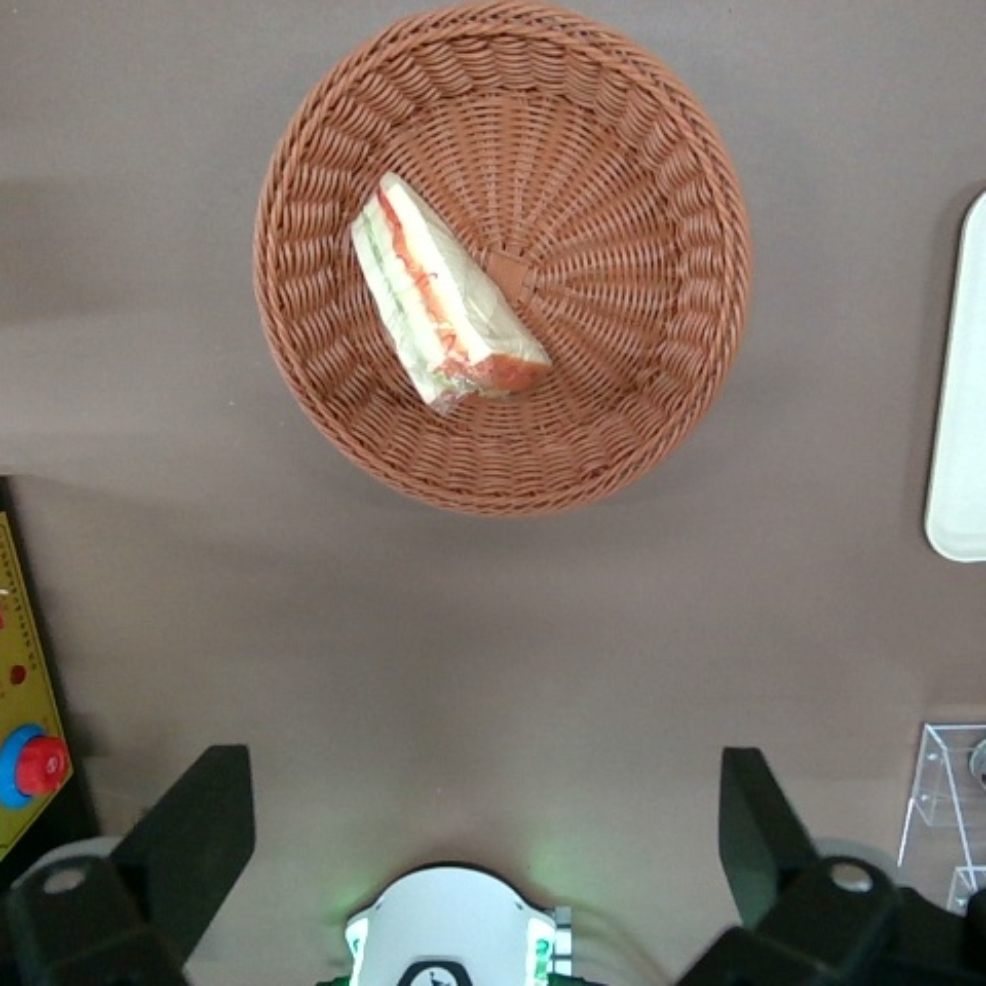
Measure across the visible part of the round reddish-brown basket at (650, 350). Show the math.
Real span ≈ 28.8 cm
Opposite edges: (253, 257), (748, 257)
Span in pixels = 748 - 253 = 495 px
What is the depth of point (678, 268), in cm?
50.2
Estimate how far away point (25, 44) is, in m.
0.471
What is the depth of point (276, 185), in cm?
45.1
